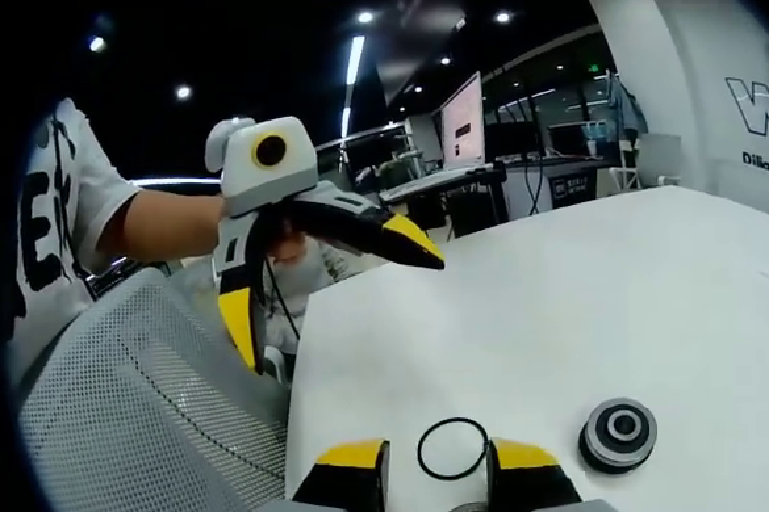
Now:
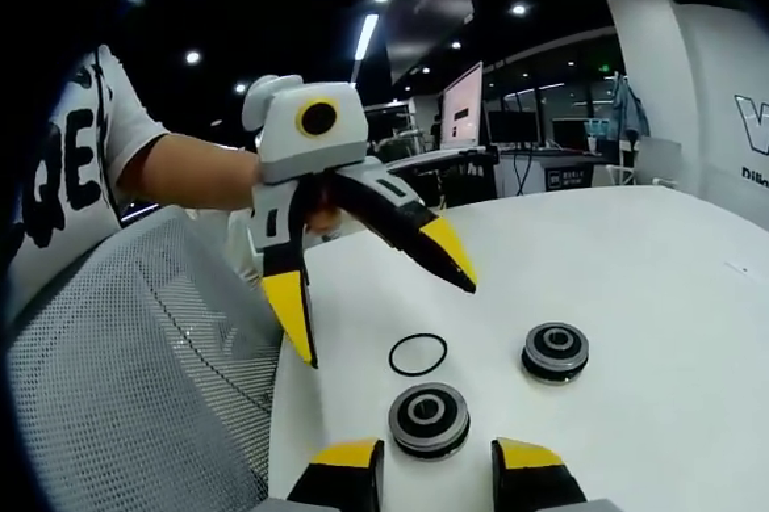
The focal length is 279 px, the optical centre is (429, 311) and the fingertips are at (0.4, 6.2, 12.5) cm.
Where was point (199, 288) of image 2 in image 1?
[186, 358]
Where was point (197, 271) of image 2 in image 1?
[183, 337]
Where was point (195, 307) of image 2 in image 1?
[185, 379]
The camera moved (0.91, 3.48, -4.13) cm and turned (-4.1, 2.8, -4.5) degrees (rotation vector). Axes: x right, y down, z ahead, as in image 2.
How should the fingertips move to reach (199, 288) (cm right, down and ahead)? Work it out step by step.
In image 1: (186, 358)
Lens distortion: too large to triangulate
Depth by eye ≈ 18.2 cm
Right of the camera ≈ -20.1 cm
Down from the camera ≈ -2.1 cm
From the fingertips = (right, down, depth) - fingertips = (-20.1, -2.1, 18.2) - (0.4, 6.2, 12.5) = (-20.5, -8.3, 5.7) cm
Is that point where the fingertips would close? no
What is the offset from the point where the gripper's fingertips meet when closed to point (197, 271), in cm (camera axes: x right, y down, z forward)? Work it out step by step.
In image 1: (183, 337)
Lens distortion: too large to triangulate
Depth by eye ≈ 18.6 cm
Right of the camera ≈ -20.9 cm
Down from the camera ≈ -3.7 cm
From the fingertips = (right, down, depth) - fingertips = (-20.9, -3.7, 18.6) - (0.4, 6.2, 12.5) = (-21.3, -9.9, 6.1) cm
Is that point where the fingertips would close? no
